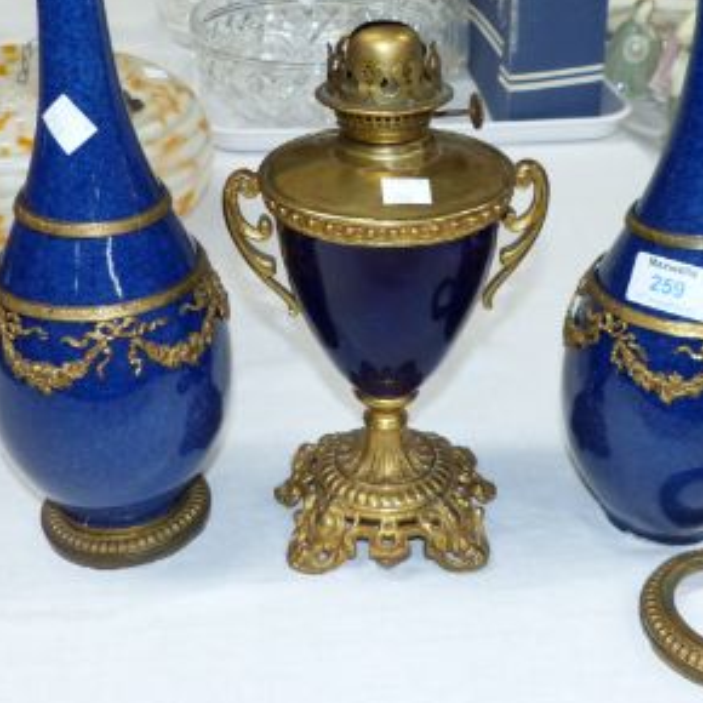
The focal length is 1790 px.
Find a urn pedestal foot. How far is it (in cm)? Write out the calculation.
Position in the image: (386, 495)
Opposite edges: (275, 493), (493, 498)
Size in pixels = sqrt((493 - 275)^2 + (498 - 493)^2) = 218 px
Actual size: about 11.4 cm
Distance from the camera = focal length * actual size / size in pixels = 1790 * 11.4 / 218 = 93.6 cm
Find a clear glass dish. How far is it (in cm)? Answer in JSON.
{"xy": [287, 47], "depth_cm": 140.8}
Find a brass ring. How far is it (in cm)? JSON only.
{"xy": [100, 306], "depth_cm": 86.3}
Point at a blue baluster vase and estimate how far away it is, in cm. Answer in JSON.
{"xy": [93, 246], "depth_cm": 86.4}
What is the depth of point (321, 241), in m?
0.855
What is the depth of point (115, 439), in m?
0.873
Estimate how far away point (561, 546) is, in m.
0.942
